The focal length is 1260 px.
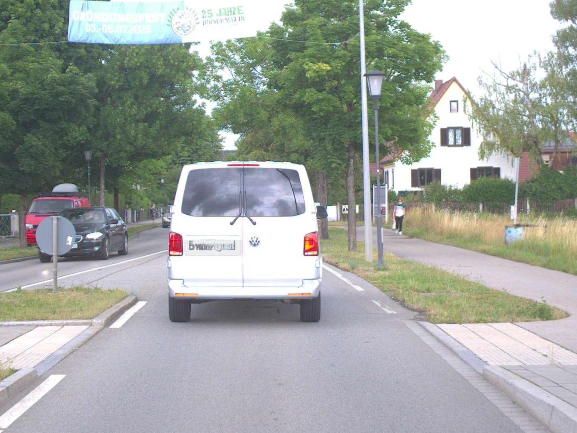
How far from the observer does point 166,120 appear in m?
60.2

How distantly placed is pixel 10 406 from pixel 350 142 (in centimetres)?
2564

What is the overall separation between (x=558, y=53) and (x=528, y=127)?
493 centimetres

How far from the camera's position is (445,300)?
18776 millimetres

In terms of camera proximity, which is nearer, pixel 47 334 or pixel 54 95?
pixel 47 334

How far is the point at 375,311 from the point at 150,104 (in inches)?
1674

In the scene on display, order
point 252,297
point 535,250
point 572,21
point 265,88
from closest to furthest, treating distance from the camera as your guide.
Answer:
point 252,297
point 535,250
point 265,88
point 572,21

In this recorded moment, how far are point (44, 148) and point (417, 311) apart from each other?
22.6 metres

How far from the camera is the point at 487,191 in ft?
259

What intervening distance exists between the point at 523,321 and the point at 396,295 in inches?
203

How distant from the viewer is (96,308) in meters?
16.7

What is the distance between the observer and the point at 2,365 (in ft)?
37.2

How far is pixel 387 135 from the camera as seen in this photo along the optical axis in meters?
33.2

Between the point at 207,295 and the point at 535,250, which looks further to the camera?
the point at 535,250

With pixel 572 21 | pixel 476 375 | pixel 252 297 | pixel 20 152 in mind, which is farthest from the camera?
pixel 572 21

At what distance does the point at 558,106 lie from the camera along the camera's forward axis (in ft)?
262

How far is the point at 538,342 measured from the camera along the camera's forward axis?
13229mm

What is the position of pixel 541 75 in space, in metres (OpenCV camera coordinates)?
(16.00, -8.89, 80.29)

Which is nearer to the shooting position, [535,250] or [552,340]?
[552,340]

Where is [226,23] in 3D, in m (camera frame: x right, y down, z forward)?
(-1.45, -4.52, 29.67)

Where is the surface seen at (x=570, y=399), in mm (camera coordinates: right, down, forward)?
(1961, 1268, 8837)

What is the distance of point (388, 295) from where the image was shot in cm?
2009

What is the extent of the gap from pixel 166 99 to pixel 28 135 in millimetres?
20285
